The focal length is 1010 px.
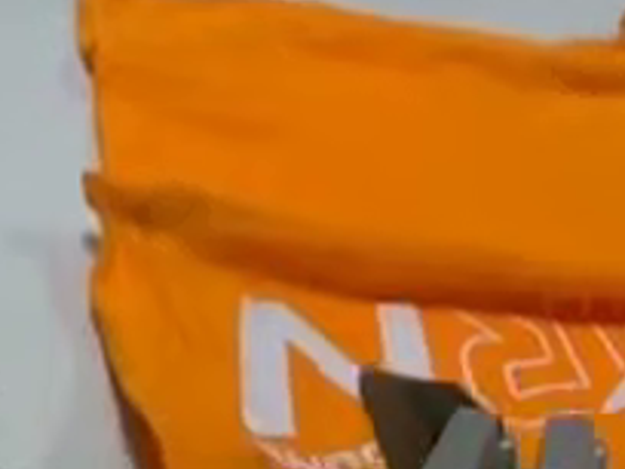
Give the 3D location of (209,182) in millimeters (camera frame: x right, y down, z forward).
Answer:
(-37, -18, 354)

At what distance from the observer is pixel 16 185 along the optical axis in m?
0.329

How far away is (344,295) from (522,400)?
5.9 centimetres

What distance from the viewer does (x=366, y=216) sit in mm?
363

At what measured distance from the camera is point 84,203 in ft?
1.080

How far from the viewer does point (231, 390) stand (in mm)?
272

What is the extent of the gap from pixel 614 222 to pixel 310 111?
12.3cm

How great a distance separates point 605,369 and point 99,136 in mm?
184

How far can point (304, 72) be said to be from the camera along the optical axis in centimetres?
45.4

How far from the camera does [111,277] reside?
0.953 ft

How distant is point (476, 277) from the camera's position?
0.335m

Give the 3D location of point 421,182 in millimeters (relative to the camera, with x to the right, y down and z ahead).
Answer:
(39, -20, 394)

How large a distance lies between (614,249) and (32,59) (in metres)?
0.237

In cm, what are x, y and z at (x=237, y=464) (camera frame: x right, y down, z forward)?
(-1.9, 5.5, 25.0)

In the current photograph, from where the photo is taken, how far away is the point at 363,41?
18.99 inches

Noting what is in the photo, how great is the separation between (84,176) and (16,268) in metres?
0.050

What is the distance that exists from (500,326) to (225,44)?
0.195m

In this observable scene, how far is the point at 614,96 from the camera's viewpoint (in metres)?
0.518
